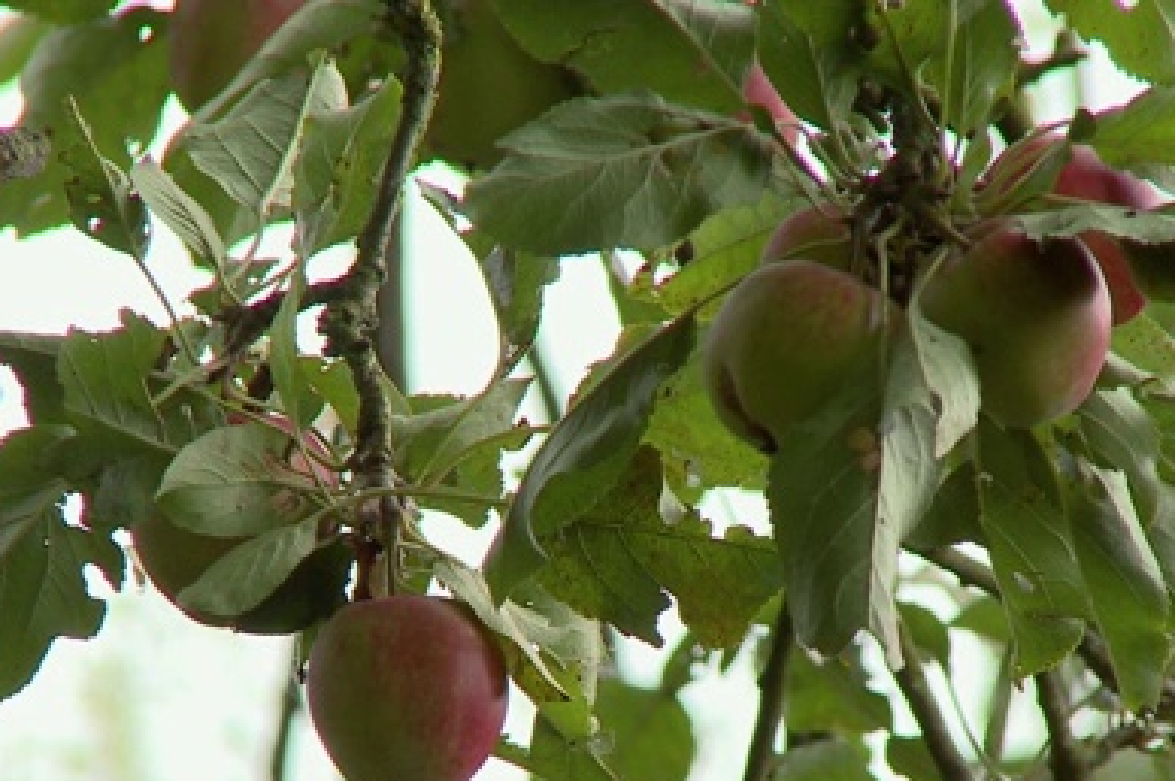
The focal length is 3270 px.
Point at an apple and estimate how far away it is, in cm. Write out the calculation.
Pixel: (1025, 322)
Opposite edges: (979, 237), (1076, 407)
Apparent size = √((1076 − 979)² + (407 − 237)²) = 196 px
Actual size ≈ 5.6 cm
Distance from the camera = focal length × actual size ÷ apparent size = 3270 × 5.6 ÷ 196 = 93.4 cm
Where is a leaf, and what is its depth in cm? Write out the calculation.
Pixel: (616, 177)
Opposite edges: (467, 198), (770, 152)
Apparent size = √((770 − 467)² + (198 − 152)²) = 306 px
Actual size ≈ 9.3 cm
Distance from the camera = focal length × actual size ÷ apparent size = 3270 × 9.3 ÷ 306 = 99.4 cm
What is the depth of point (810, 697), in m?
1.483
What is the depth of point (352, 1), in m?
1.092
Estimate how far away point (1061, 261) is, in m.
0.933
